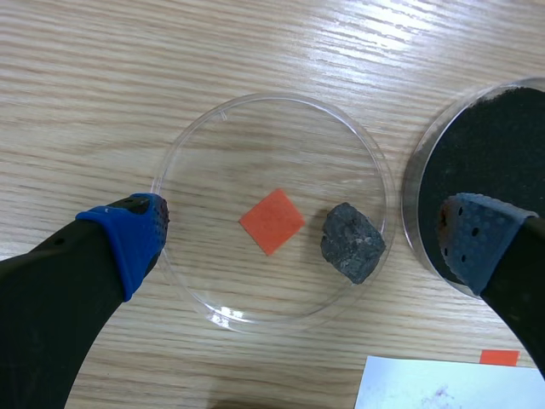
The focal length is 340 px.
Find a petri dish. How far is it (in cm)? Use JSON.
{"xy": [260, 144], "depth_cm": 13.0}
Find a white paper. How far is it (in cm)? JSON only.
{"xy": [404, 383], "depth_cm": 16.1}
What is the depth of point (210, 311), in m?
0.141
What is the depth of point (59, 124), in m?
0.120
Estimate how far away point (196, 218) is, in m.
0.132
